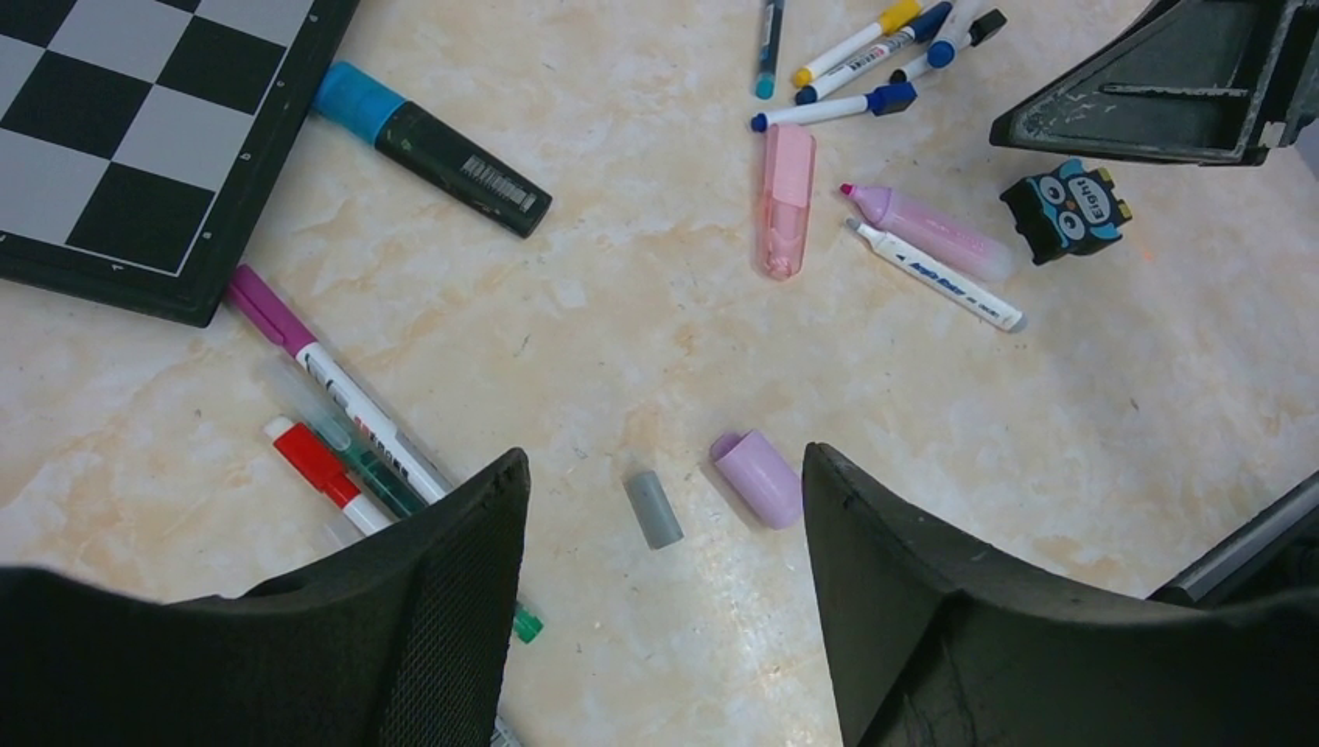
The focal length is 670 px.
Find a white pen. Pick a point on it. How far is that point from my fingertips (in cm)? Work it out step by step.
Where the fingertips would meet: pixel (670, 461), depth ≈ 14.9 cm
White pen: pixel (890, 248), depth ≈ 34.6 cm
Forward = object depth − fingertip depth = 34.6 − 14.9 = 19.7 cm
Right of the fingertips ≈ 11.3 cm
Down from the fingertips ≈ -8.4 cm
Distance = √(forward² + right² + down²) = √(19.7² + 11.3² + (-8.4)²) = 24.2 cm
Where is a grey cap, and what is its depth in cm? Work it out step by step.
Position in the image: (652, 509)
Edge pixels: (638, 475), (668, 545)
Span in pixels = √((668 − 638)² + (545 − 475)²) = 76 px
Physical span ≈ 3.0 cm
Distance from the camera = focal length × physical span / span in pixels = 670 × 3.0 / 76 = 26.4 cm
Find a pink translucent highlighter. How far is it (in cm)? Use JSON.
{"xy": [789, 143], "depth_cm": 34.2}
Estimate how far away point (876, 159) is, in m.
0.373
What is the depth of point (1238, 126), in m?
0.255
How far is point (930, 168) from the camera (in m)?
0.383
